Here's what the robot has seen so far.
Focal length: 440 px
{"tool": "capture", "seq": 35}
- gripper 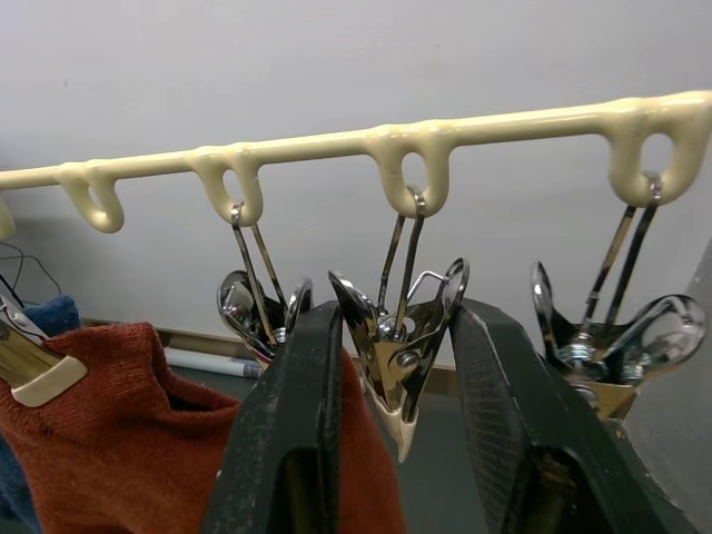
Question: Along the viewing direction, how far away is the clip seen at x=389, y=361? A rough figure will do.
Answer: 106 millimeters

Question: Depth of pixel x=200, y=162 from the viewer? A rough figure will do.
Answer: 113 millimeters

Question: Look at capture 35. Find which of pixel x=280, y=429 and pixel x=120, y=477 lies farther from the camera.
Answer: pixel x=120, y=477

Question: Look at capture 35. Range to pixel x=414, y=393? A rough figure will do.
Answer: 112 millimeters

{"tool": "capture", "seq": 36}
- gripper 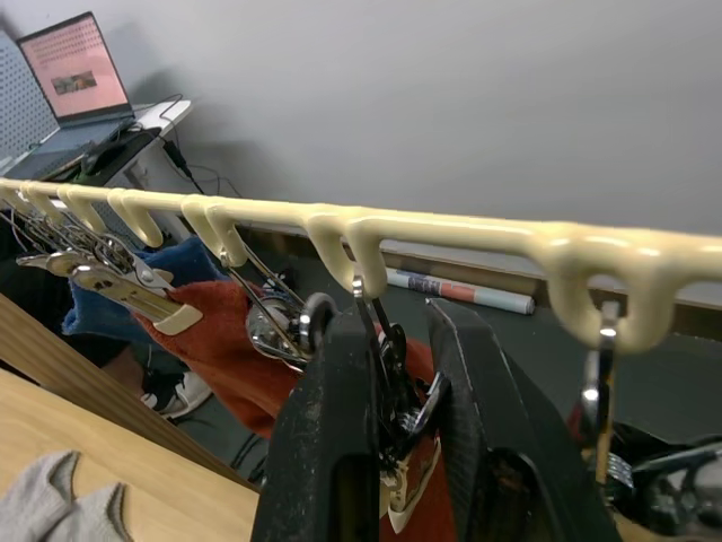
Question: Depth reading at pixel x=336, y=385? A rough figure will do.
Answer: 69 millimeters

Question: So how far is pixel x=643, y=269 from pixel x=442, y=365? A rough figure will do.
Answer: 37 millimeters

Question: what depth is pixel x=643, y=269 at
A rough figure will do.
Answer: 69 millimeters

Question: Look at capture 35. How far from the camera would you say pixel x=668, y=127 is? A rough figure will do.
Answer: 79 millimeters

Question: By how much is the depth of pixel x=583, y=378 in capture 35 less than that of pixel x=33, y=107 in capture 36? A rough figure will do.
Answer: 1014 millimeters

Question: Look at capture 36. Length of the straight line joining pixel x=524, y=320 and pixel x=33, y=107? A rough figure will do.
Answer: 1356 millimeters

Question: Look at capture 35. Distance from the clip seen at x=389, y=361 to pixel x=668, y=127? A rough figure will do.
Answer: 74 millimeters

